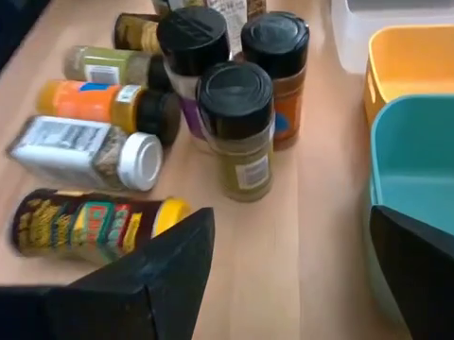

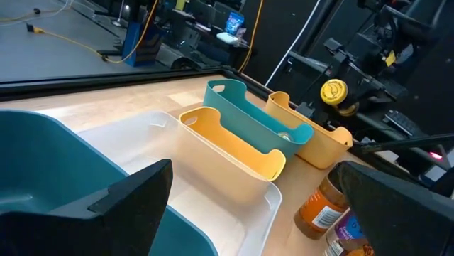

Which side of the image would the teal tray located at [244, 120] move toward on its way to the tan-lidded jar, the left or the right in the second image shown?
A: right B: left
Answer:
A
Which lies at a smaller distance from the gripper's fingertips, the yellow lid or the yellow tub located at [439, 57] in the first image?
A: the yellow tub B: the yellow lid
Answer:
B
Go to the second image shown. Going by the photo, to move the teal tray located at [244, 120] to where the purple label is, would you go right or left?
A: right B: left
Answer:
A
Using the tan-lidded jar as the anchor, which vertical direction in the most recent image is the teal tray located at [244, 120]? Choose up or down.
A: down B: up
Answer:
B
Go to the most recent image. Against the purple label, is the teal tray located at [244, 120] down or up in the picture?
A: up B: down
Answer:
A
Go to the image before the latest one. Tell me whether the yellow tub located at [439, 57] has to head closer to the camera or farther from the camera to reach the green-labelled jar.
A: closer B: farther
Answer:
A
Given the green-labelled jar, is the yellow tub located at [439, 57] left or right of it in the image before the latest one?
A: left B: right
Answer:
B
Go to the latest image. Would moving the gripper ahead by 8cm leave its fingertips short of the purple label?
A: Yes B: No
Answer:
A
